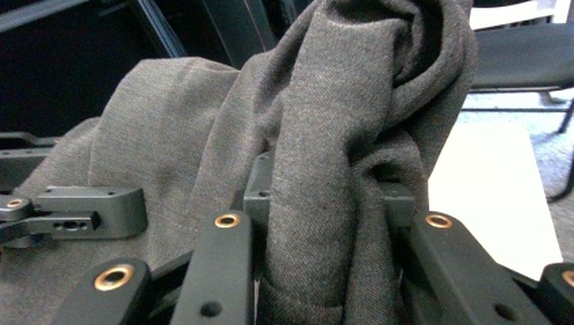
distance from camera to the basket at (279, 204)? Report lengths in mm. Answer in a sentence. I can't see the basket here.
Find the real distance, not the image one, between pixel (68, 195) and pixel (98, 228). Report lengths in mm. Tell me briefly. roughly 19 mm
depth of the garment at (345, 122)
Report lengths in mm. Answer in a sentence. It's about 68 mm away.
